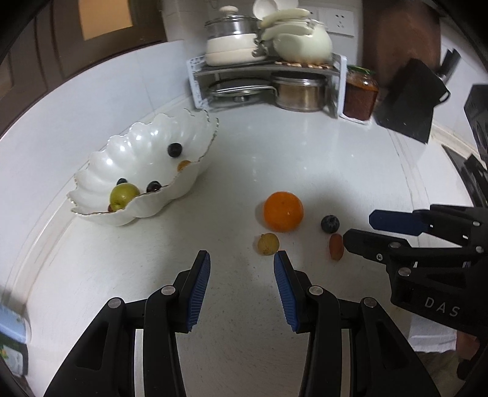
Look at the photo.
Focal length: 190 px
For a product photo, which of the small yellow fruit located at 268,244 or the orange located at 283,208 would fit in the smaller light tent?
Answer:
the small yellow fruit
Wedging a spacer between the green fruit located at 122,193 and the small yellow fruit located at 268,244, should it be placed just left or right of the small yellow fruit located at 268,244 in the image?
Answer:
left
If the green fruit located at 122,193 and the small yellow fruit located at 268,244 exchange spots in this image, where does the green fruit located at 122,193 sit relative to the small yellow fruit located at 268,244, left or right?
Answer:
right
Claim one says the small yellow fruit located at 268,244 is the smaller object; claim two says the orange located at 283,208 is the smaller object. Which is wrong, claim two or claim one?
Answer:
claim two
